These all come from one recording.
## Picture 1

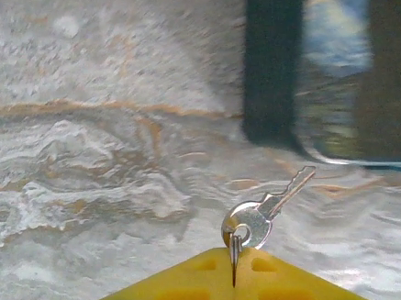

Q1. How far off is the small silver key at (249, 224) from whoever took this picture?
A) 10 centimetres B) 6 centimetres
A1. A)

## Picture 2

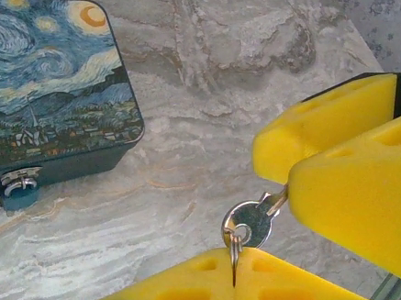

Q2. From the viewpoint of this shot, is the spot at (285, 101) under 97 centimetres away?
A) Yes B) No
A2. A)

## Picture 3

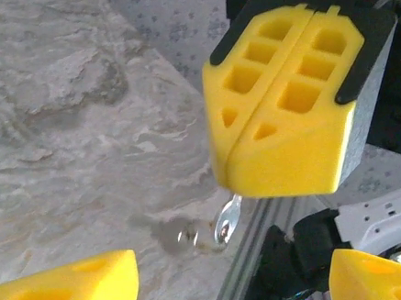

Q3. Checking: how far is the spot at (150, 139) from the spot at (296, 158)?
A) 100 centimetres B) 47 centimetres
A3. B)

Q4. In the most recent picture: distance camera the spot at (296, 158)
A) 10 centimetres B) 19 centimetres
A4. A)

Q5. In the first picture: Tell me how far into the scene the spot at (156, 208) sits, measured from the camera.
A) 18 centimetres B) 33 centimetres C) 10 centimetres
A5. A)

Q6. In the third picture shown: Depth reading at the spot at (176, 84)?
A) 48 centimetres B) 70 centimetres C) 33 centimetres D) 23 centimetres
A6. B)

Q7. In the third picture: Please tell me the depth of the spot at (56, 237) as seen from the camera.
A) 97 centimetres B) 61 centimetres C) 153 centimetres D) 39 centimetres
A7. D)

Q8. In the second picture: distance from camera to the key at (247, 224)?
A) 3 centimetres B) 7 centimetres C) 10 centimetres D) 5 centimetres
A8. C)

